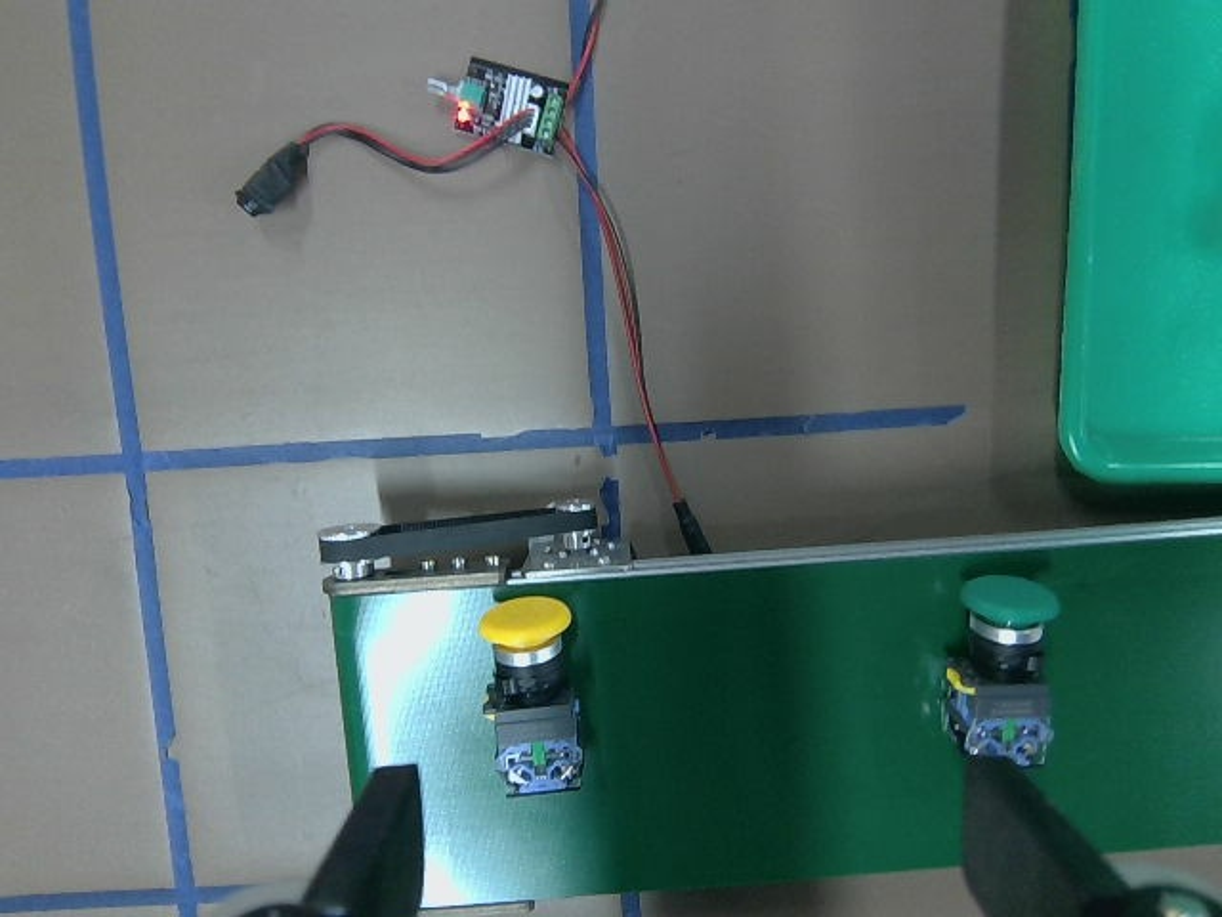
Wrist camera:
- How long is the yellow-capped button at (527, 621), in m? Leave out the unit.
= 0.039
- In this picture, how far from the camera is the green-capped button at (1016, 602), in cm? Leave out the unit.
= 37.3
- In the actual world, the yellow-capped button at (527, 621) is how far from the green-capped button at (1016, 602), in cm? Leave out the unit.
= 20.7
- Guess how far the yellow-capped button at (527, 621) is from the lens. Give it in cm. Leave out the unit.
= 37.4
